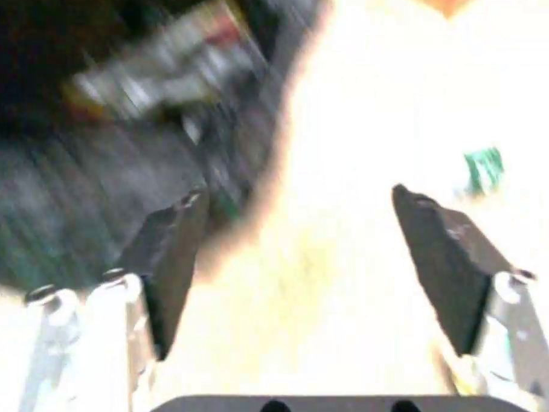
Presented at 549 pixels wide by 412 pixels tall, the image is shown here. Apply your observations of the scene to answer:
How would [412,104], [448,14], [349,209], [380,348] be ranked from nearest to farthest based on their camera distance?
[380,348] < [349,209] < [412,104] < [448,14]

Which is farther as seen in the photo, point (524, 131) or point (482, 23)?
point (482, 23)

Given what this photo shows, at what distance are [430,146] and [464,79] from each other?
18.0cm

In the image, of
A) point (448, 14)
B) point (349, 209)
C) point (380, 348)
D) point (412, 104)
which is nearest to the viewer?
point (380, 348)

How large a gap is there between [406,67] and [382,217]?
1.020ft

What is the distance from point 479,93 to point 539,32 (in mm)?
244

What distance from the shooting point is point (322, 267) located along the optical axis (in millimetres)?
433

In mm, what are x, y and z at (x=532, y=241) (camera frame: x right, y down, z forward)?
(387, 40, 429)

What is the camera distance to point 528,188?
471mm

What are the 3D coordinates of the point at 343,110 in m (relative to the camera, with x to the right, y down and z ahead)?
(0.139, -0.143, 0.579)

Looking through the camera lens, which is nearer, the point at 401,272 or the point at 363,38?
the point at 401,272

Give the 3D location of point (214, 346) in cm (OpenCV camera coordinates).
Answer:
(-8.0, 14.1, 39.1)

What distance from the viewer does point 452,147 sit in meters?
0.520

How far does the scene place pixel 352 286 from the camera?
1.368 feet

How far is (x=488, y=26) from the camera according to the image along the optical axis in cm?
67.9

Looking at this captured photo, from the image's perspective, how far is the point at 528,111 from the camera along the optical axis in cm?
54.9

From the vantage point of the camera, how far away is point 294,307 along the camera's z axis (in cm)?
40.8

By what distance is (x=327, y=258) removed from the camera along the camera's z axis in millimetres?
438

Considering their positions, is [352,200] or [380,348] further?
[352,200]

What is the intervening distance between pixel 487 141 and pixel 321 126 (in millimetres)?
300

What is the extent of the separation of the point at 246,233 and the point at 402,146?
307mm

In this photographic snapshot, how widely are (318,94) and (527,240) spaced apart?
0.398 meters

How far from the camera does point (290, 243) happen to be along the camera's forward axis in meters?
0.454
